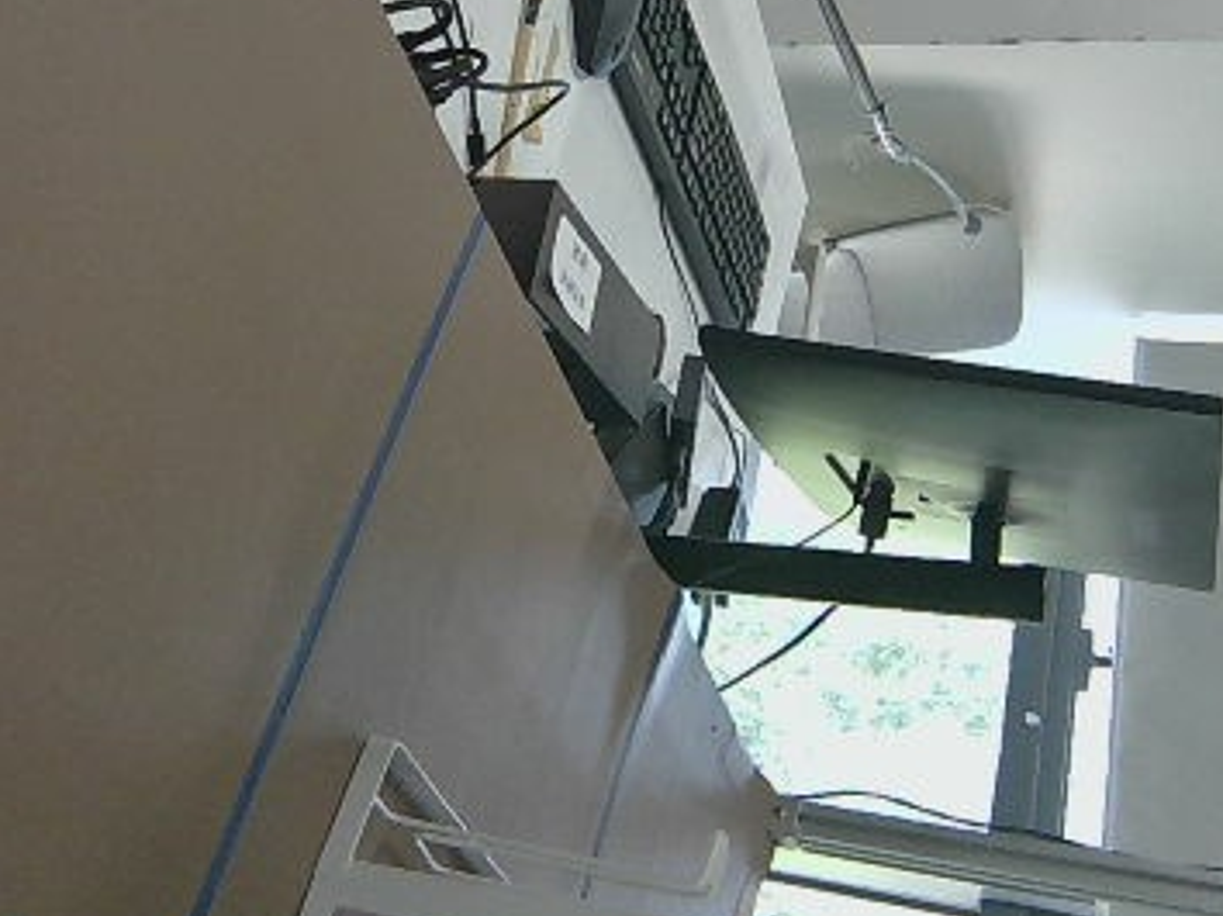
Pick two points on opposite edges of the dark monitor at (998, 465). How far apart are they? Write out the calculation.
Real span ≈ 31.0 cm
Opposite edges: (755, 432), (1217, 496)
Apparent span = √((1217 − 755)² + (496 − 432)²) = 466 px
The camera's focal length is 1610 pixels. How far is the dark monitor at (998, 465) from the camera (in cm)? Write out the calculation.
Distance from the camera = focal length × real span / apparent span = 1610 × 31.0 / 466 = 107.1 cm
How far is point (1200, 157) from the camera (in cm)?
239.5
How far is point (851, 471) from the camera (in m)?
1.193
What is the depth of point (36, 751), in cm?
52.1
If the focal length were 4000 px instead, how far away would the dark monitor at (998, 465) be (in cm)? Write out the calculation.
Distance from the camera = focal length × real span / apparent span = 4000 × 31.0 / 466 = 266.1 cm
